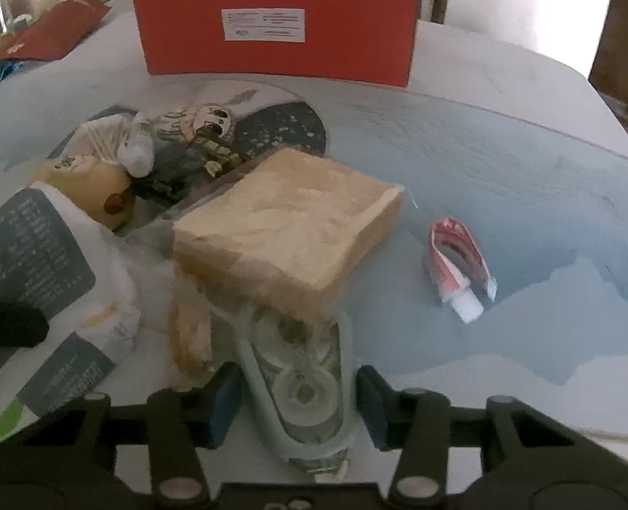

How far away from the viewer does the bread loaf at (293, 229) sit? 17.8 cm.
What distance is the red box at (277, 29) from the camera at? 33.6 cm.
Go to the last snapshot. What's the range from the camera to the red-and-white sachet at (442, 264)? 18.4 cm.
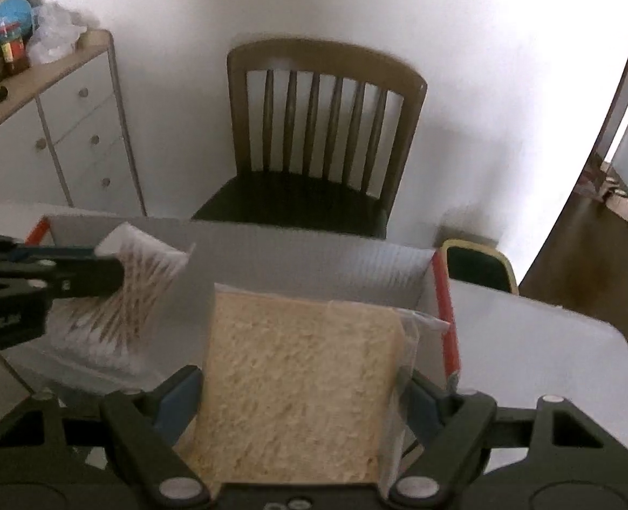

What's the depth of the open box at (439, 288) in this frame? 23.0 cm.
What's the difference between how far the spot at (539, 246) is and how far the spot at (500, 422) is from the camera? 106.1 cm.
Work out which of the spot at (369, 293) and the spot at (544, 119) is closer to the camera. The spot at (369, 293).
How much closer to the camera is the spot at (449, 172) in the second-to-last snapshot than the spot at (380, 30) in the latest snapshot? 52.7 cm.
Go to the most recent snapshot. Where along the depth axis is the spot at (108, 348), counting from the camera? 17.4 cm.
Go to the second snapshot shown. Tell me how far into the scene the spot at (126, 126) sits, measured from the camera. 105.2 cm.
